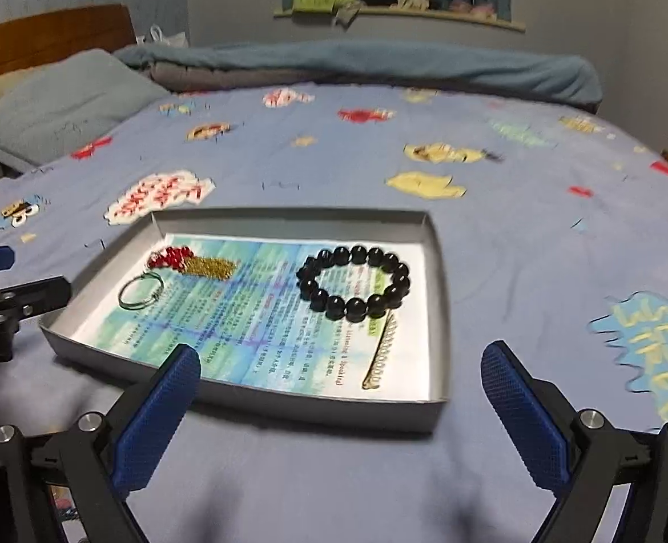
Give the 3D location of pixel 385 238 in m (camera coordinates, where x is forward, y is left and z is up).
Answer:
(0.316, -0.047, 0.030)

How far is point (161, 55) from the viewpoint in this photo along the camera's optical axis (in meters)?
1.074

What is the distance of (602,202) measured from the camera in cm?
36.8

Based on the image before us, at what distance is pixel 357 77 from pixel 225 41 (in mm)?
1583

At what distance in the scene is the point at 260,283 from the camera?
289mm

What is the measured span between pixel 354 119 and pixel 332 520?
718 millimetres

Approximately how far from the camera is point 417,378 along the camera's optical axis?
0.203m

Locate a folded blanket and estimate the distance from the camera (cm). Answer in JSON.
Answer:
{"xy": [370, 65], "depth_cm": 100.2}

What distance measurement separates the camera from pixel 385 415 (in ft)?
0.533

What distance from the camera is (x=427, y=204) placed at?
380 millimetres

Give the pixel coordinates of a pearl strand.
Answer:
(380, 354)

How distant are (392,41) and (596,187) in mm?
925

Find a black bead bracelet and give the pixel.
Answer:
(354,282)

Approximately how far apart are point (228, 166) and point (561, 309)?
0.485 metres

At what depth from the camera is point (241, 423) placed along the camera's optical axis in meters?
0.183

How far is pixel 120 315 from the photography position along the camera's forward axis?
0.262m

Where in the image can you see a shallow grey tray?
(436, 311)

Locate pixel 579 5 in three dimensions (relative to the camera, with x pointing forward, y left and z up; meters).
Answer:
(1.345, -1.599, 1.687)

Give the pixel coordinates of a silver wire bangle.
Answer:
(140, 291)

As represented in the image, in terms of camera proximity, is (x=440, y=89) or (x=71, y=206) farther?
(x=440, y=89)

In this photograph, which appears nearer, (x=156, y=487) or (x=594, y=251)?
(x=156, y=487)

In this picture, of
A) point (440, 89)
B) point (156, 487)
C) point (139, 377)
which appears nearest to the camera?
point (156, 487)
